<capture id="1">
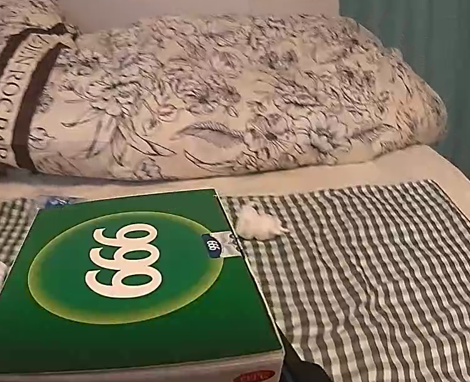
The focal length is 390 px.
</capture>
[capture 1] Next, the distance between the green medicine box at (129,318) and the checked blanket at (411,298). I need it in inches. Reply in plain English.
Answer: It comes to 18.5 inches.
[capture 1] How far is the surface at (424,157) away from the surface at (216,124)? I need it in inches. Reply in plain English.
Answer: 20.1 inches
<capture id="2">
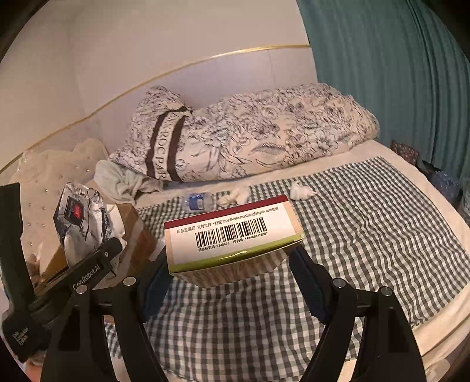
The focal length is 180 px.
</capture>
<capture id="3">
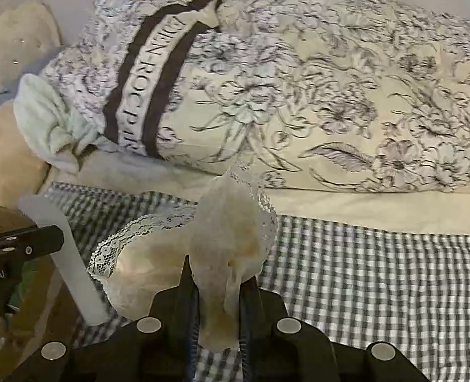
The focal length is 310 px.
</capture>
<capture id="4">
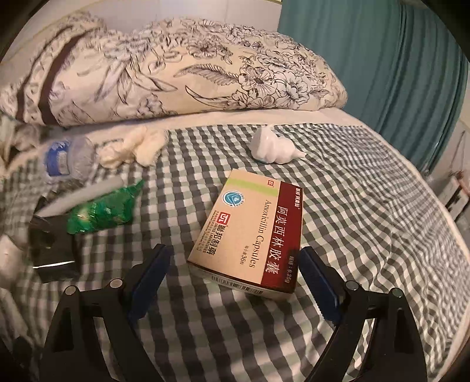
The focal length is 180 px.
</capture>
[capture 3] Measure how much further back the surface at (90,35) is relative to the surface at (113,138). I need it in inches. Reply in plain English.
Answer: About 6.1 inches.
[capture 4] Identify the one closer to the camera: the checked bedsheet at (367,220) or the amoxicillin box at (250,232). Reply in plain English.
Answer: The amoxicillin box, I think.
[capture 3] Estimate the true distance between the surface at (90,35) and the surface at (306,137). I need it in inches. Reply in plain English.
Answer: Just about 27.2 inches.
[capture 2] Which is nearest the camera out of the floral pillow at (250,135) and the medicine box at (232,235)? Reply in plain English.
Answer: Pretty sure it's the medicine box.
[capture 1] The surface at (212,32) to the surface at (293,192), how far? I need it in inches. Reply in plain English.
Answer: The distance is about 18.3 inches.
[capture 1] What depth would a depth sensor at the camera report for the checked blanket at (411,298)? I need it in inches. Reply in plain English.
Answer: 18.2 inches from the camera.
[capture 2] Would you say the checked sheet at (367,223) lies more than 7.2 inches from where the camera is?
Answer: yes
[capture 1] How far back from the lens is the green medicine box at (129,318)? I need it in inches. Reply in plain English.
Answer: About 3.4 inches from the camera.
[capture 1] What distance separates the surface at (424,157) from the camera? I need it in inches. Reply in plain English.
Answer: The surface at (424,157) sits about 33.1 inches away.
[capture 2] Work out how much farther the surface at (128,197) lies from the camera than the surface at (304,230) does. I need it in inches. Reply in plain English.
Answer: Estimated 11.6 inches.
